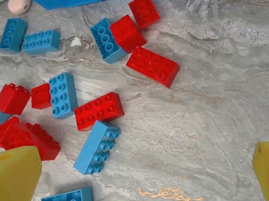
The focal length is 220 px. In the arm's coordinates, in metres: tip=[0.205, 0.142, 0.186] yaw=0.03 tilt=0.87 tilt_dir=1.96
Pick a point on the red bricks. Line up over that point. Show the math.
Red bricks: at (153, 66)
Spot straight below the gripper: (206, 152)
Error right in the image ≈ -0.051 m
Error up in the image ≈ 0.105 m
Image right, in the arm's axes = (cos(yaw), sin(yaw)) = (cos(0.03), sin(0.03)) = (1.000, 0.030)
Image up, in the arm's axes = (-sin(yaw), cos(yaw)) = (-0.030, 1.000)
Move = error right × image right + error up × image up = -0.051 × (1.000, 0.030) + 0.105 × (-0.030, 1.000) = (-0.054, 0.103) m
Target = tip + move = (0.205, 0.142) + (-0.054, 0.103) = (0.151, 0.245) m
Length of the move = √((-0.054)² + 0.103²) = 0.116 m
Lined up already (within 0.02 m)? 0.116 ≥ 0.02, so no
